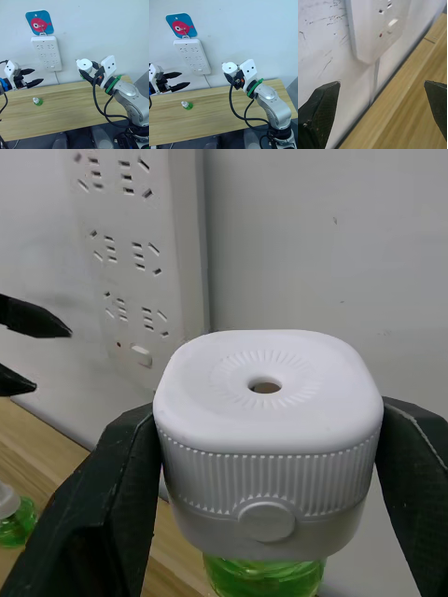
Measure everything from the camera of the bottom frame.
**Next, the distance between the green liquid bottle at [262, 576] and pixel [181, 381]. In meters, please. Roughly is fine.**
Approximately 0.06 metres

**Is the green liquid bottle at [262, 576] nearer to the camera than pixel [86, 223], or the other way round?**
The green liquid bottle at [262, 576]

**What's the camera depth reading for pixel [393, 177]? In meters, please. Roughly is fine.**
Approximately 0.15 metres

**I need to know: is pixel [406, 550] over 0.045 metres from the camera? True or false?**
True

